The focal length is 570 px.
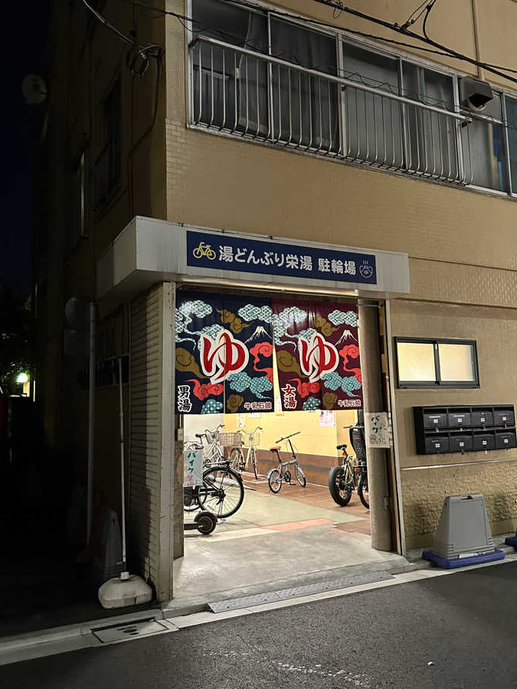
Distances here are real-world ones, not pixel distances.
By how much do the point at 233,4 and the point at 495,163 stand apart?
17.1ft

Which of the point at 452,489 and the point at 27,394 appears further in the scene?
the point at 27,394

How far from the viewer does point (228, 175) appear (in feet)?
23.4

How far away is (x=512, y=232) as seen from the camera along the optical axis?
9.62 meters

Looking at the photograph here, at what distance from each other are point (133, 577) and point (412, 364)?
4.71 m

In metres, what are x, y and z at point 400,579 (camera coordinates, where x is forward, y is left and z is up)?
(6.85, -1.72, -2.84)

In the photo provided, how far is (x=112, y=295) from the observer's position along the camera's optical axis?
307 inches

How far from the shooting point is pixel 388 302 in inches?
321

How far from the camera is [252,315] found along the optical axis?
7359mm

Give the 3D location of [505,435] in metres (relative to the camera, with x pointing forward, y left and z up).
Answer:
(8.90, -3.88, -1.43)

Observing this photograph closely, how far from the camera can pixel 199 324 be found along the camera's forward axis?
23.0 feet

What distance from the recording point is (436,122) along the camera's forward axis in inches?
368

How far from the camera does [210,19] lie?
760 centimetres

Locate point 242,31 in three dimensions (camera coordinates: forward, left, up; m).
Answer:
(7.84, 0.22, 4.32)

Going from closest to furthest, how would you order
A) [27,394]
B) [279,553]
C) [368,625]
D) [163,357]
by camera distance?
[368,625] < [163,357] < [279,553] < [27,394]

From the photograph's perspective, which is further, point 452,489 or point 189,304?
point 452,489

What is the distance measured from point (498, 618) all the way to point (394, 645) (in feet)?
4.24

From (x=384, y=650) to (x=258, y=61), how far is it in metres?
7.38

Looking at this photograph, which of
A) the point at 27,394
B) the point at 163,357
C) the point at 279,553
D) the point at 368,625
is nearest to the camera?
the point at 368,625

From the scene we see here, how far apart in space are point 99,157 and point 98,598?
753 centimetres

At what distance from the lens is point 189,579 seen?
6.78m

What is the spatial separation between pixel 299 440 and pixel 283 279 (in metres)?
8.64
